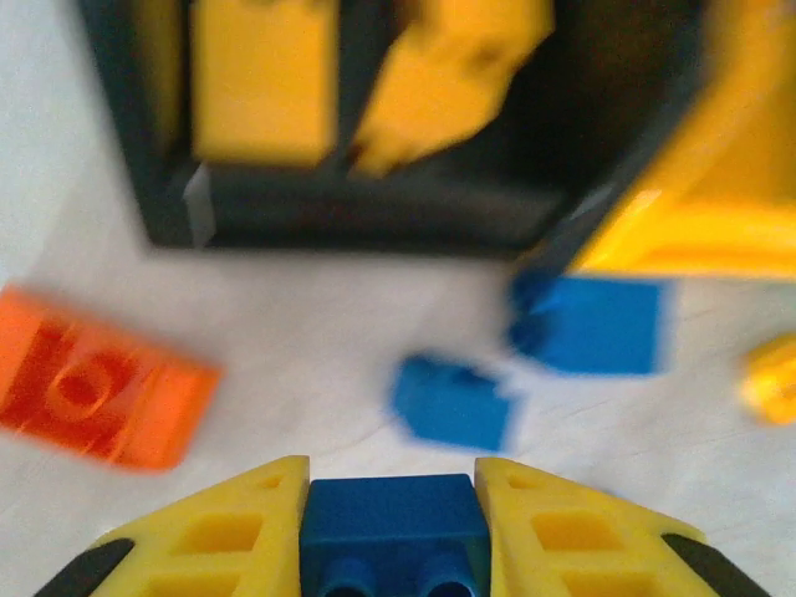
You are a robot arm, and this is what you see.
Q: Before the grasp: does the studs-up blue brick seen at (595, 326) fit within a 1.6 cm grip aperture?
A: No
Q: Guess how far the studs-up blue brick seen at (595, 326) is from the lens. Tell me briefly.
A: 15 cm, roughly.
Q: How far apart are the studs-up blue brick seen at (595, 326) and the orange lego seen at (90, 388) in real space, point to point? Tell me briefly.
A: Straight line: 15 cm.
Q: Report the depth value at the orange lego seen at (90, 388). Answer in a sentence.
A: It's roughly 13 cm from the lens.
